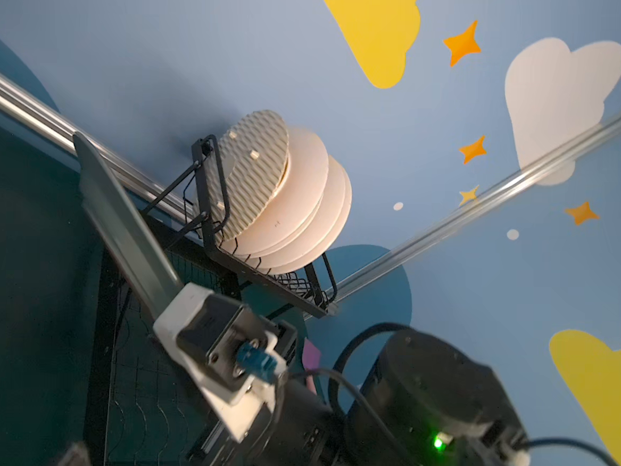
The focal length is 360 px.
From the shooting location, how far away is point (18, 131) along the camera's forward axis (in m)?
0.526

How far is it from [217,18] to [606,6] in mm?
653

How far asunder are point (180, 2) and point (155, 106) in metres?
0.154

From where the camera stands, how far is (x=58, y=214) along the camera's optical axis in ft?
1.692

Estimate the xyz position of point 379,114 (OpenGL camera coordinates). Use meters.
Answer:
(0.126, 0.209, -0.715)

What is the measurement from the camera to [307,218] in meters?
0.435

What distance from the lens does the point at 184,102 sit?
1.925ft

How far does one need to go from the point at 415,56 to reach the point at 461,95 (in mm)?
142

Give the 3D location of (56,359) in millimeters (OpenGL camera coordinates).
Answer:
(-321, -149, -411)

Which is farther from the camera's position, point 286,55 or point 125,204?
point 286,55

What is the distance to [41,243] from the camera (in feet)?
1.538

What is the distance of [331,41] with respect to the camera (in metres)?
0.589

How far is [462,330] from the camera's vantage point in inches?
34.71

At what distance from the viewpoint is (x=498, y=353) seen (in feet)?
2.719

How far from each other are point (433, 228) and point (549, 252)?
25.3 cm

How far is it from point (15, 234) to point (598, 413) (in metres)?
1.019

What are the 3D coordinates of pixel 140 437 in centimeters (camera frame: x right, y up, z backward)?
(-23.4, -26.1, -45.6)

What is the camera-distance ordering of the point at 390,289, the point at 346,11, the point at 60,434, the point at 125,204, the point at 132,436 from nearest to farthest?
the point at 125,204, the point at 60,434, the point at 132,436, the point at 346,11, the point at 390,289

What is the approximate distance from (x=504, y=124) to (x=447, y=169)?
5.31 inches

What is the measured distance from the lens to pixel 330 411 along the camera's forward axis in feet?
0.744

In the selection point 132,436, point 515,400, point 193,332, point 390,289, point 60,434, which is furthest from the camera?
point 390,289

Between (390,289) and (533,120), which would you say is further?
(390,289)

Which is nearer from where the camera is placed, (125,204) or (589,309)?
(125,204)
